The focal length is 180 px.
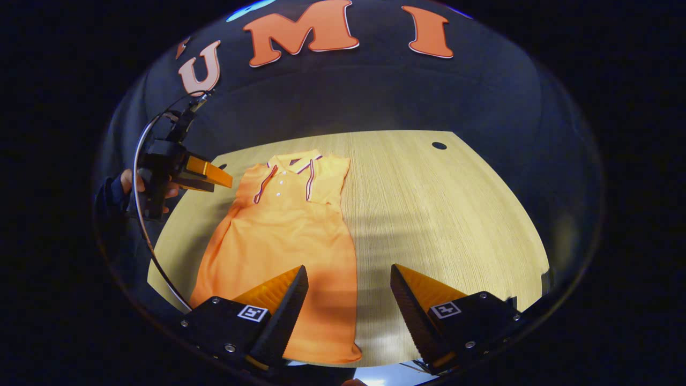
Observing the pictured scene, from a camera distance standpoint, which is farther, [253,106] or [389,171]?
[253,106]

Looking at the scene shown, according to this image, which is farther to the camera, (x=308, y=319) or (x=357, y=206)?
(x=357, y=206)

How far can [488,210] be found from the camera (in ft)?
0.919

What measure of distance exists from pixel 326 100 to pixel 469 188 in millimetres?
512

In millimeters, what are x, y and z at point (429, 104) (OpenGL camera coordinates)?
(294, 365, -460)

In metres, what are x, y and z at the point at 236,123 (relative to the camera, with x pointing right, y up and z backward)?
(-0.430, 0.337, -0.528)

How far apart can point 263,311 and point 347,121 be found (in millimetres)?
619

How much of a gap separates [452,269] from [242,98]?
0.790 m

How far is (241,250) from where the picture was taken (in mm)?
268

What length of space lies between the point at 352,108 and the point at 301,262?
533 millimetres

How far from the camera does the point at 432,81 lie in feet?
1.237

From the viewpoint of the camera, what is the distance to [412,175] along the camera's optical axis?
1.287 ft

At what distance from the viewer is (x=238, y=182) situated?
1.454 ft

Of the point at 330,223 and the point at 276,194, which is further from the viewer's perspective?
the point at 276,194

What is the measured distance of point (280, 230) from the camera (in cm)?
29.9

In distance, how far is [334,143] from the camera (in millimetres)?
545

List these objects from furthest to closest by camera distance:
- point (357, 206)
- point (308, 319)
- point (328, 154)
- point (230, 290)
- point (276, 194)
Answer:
point (328, 154), point (276, 194), point (357, 206), point (230, 290), point (308, 319)

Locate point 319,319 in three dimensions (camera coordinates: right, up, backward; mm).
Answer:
(-35, -193, -181)

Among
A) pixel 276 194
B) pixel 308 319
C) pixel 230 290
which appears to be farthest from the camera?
pixel 276 194

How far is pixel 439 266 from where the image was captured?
22.5 centimetres

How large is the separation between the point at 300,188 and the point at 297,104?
1.154 feet

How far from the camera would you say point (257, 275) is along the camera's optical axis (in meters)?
0.234

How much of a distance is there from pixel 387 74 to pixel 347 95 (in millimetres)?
155
